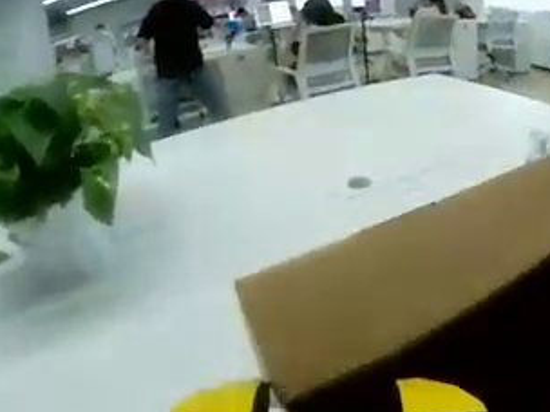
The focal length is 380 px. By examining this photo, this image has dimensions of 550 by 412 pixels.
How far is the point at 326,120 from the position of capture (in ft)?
3.090

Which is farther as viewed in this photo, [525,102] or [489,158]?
[525,102]

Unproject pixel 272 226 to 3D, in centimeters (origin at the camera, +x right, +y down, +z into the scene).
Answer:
(-0.4, 3.0, 55.4)

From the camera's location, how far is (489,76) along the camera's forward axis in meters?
3.936

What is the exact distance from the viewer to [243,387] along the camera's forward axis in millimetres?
101

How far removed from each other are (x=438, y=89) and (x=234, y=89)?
2.238 m

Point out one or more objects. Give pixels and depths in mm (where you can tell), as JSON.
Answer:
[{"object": "brown cardboard shoe box", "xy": [516, 360]}, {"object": "potted green plant", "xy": [35, 152], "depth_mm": 361}]

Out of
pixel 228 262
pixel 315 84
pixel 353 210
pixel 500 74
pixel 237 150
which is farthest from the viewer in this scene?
pixel 500 74

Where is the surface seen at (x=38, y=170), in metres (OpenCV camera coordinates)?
(-0.293, -0.043, 0.406)

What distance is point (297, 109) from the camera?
1066 mm

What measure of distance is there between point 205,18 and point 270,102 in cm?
93.5

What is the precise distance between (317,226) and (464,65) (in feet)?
13.576

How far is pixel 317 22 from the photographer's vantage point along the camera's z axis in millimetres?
2527

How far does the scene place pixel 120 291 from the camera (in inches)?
18.97

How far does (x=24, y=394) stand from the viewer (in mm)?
339

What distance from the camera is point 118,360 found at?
375mm

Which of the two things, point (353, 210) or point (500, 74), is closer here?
point (353, 210)

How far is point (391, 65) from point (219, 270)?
3134mm
